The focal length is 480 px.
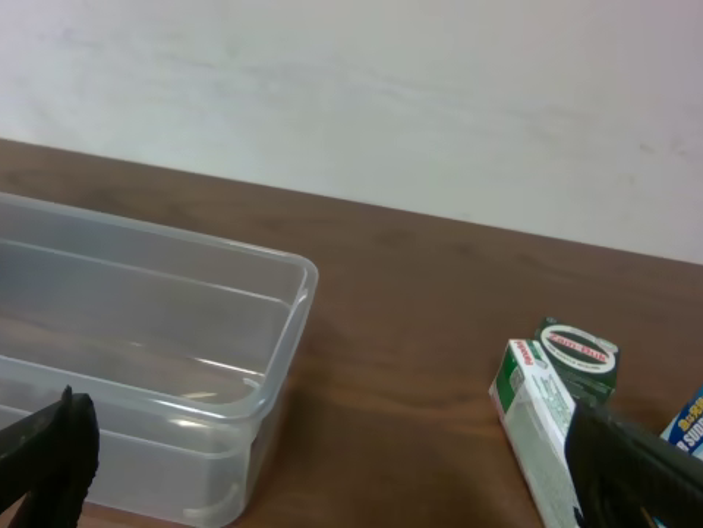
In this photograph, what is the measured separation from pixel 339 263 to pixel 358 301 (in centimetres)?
6.5

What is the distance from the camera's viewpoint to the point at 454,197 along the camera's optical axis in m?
0.601

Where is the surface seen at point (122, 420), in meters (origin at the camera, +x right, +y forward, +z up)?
(-0.096, 0.194, -0.065)

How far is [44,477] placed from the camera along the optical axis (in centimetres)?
7.7

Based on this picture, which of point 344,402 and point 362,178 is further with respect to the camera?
point 362,178

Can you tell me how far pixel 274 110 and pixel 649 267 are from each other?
19.52 inches

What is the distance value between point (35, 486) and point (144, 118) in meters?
0.601

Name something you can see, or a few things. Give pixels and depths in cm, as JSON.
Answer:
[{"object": "container", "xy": [87, 338], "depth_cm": 33.1}]

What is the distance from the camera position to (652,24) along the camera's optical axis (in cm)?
48.9

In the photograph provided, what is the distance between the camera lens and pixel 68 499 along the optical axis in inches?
3.28

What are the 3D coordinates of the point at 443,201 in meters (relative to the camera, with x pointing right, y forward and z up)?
(0.115, 0.606, 0.079)

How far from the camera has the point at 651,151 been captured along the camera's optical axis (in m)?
0.550

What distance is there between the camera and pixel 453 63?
526 millimetres

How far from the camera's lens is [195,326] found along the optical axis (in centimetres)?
32.6

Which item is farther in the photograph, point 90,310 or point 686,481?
point 90,310

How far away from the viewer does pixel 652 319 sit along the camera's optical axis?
49.1cm

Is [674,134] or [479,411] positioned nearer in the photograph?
[479,411]

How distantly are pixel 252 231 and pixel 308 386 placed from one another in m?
0.227
